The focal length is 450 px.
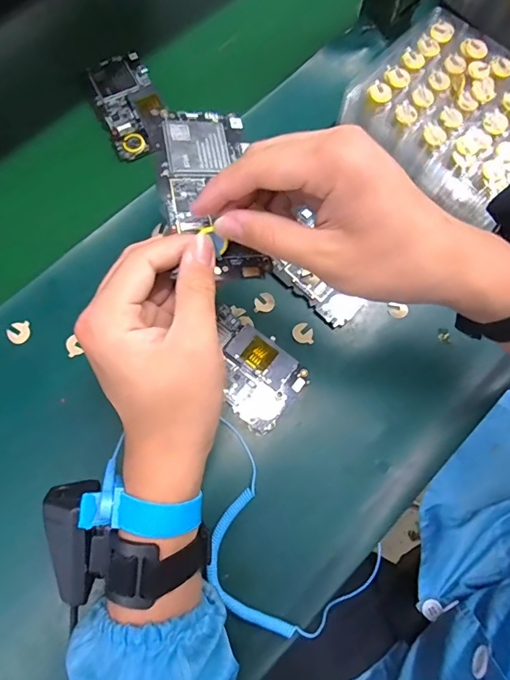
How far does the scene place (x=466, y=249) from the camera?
23.4 cm

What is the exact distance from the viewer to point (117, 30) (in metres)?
0.63

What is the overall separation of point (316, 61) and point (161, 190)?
29.8 centimetres

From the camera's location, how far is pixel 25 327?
38.3cm

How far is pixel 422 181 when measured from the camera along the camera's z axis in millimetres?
402

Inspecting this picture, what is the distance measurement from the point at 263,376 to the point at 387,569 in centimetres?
31.7

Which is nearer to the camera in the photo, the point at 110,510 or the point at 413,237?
the point at 413,237

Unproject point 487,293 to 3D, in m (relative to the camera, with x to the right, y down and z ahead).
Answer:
(0.123, -0.024, 0.236)

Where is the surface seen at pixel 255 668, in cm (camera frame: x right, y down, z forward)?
(0.1, 24.3, 33.0)

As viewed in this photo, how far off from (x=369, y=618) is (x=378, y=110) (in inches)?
19.94

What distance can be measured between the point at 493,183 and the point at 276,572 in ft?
1.21

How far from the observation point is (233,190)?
24.0cm

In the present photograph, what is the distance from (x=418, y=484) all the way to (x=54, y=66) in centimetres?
74.4

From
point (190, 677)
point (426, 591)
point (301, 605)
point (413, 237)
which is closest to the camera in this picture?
point (413, 237)

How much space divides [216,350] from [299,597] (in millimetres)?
222

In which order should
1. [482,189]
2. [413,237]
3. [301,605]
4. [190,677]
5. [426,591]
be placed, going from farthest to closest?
1. [426,591]
2. [482,189]
3. [301,605]
4. [190,677]
5. [413,237]

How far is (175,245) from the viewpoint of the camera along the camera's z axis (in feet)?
0.84

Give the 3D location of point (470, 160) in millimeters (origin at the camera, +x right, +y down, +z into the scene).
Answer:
(183, -153, 379)

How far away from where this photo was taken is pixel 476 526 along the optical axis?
480 millimetres

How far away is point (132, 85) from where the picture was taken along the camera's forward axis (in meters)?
0.47

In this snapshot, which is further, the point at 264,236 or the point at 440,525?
the point at 440,525

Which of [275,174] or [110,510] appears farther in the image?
[110,510]

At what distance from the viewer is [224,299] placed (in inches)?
15.38
